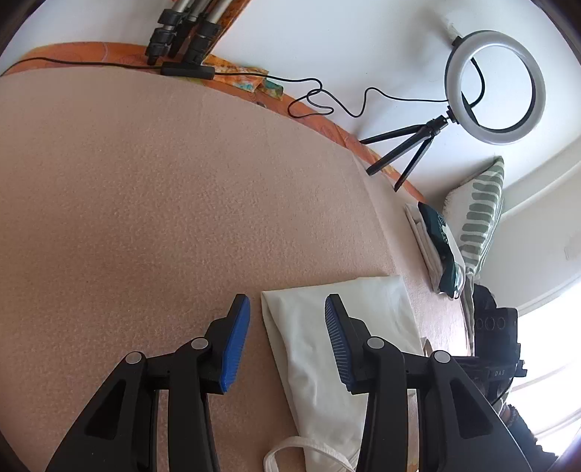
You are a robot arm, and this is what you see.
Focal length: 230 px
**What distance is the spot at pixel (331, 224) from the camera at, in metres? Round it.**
0.25 m

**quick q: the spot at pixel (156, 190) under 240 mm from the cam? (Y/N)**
Y

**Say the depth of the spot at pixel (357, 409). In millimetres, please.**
136 mm

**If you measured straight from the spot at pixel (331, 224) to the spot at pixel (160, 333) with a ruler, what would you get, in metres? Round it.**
0.20 m

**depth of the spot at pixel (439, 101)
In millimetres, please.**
354 mm

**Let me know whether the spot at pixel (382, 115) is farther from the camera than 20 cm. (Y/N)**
Y

